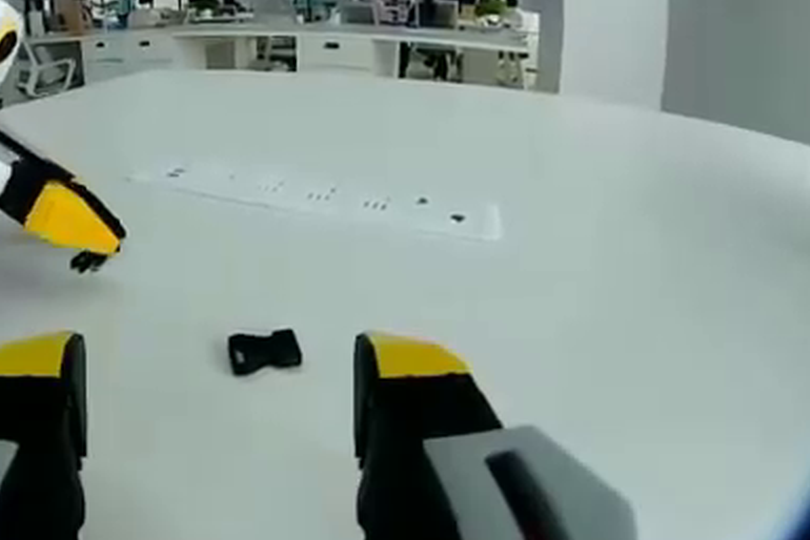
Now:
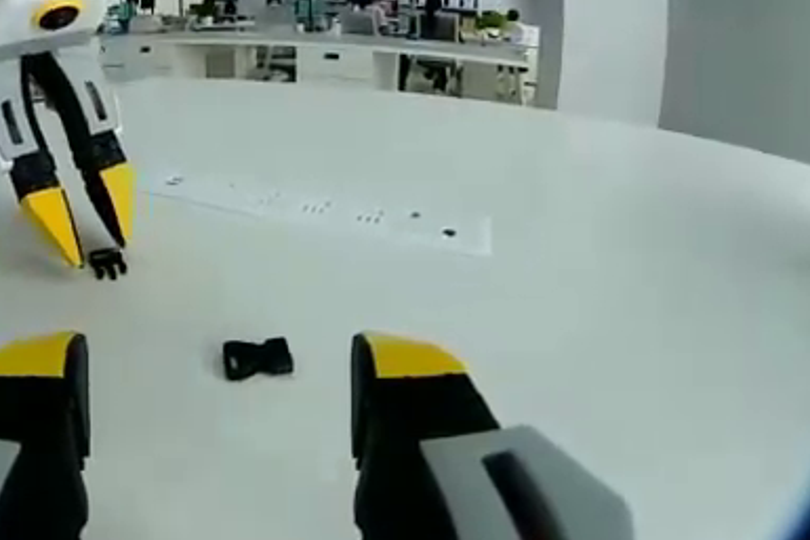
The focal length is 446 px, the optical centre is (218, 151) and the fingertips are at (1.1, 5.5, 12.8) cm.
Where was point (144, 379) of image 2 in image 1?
[146, 373]
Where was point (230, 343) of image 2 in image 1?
[235, 336]
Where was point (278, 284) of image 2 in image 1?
[284, 275]
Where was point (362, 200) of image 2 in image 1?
[368, 187]
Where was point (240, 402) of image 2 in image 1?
[246, 396]
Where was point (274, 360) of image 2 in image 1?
[281, 353]
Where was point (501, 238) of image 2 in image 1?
[509, 223]
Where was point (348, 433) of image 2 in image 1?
[351, 432]
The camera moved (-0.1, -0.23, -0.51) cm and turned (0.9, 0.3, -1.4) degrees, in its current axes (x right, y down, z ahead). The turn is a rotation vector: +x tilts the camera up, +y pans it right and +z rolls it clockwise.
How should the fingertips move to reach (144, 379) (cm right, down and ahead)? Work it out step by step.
Match in image 1: (146, 373)
Lens distortion: too large to triangulate
Estimated depth ≈ 16.8 cm
Right of the camera ≈ -3.1 cm
Down from the camera ≈ 9.6 cm
From the fingertips = (right, down, depth) − fingertips = (-3.1, 9.6, 16.8) − (1.1, 5.5, 12.8) = (-4.2, 4.1, 4.0) cm
Between the fingers? no
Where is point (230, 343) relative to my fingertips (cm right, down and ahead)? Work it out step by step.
Match in image 1: (235, 336)
Lens distortion: small
With the camera's turn undone = (235, 336) rotated by (-0.9, -0.3, 1.4) degrees = (228, 345)
Parallax in x = 228 − 230 = -2 px, too small to triangulate
Estimated depth ≈ 18.1 cm
Right of the camera ≈ 0.5 cm
Down from the camera ≈ 8.4 cm
From the fingertips = (right, down, depth) − fingertips = (0.5, 8.4, 18.1) − (1.1, 5.5, 12.8) = (-0.6, 2.9, 5.3) cm
Between the fingers? no
